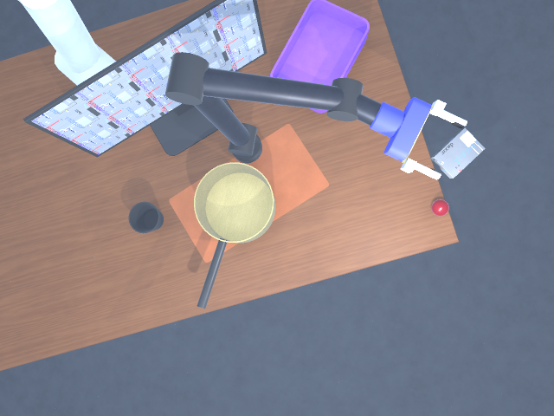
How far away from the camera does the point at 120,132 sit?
117.7 centimetres

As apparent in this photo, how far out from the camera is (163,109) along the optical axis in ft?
3.92

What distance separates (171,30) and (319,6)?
1.751 ft

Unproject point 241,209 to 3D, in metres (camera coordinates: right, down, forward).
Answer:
(-0.095, 0.003, 1.273)

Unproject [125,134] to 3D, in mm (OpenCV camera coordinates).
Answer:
(-390, -189, 1206)

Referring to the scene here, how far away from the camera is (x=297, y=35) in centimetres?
129.0

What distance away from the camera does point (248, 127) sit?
1.17 metres

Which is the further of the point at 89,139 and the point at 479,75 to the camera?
the point at 479,75

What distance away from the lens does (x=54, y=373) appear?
1977mm

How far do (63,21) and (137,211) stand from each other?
490mm

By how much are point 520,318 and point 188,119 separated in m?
1.50

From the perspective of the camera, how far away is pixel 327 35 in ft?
4.30

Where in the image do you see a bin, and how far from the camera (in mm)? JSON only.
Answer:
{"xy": [322, 45], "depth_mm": 1310}

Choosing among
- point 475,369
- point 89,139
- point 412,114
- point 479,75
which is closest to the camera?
point 412,114

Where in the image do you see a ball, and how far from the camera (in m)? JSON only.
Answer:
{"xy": [440, 207], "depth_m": 1.203}

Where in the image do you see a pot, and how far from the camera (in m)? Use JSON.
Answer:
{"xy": [232, 211], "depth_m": 1.275}

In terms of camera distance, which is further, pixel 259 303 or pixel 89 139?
pixel 259 303

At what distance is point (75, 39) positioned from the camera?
101.4 cm

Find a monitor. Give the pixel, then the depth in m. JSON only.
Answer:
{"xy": [144, 80], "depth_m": 1.019}

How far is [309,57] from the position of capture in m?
1.31

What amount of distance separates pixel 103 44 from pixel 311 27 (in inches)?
23.62
